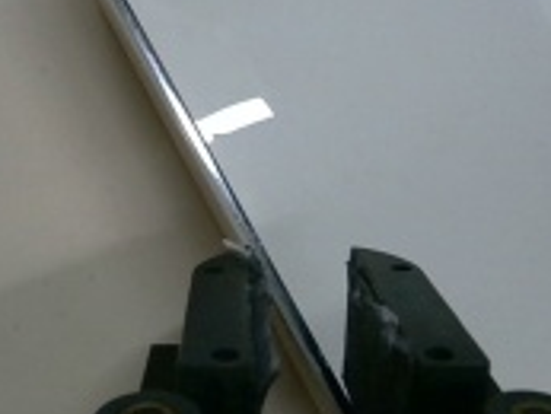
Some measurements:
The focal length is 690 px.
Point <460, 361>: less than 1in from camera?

No

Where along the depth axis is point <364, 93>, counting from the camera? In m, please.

0.160m

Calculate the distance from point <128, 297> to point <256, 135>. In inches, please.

1.6in

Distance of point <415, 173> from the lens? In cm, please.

15.8cm

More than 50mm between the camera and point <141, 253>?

Yes

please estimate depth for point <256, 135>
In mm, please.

133mm

